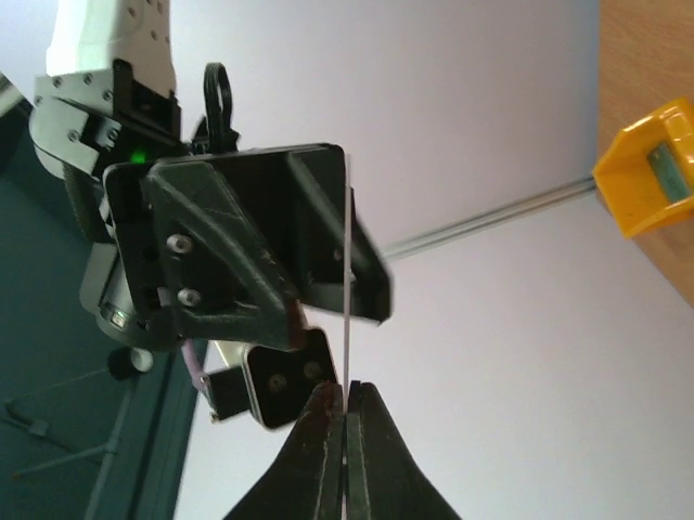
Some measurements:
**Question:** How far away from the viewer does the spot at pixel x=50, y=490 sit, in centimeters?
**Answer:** approx. 237 centimeters

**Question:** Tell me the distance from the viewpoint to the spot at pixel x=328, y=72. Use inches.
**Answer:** approx. 28 inches

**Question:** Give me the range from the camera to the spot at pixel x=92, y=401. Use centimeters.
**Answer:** approx. 269 centimeters

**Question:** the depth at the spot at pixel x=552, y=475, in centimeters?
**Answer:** approx. 58 centimeters

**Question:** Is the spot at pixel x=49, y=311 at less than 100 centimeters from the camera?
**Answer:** no

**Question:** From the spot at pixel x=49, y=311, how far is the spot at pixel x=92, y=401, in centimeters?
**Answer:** approx. 64 centimeters

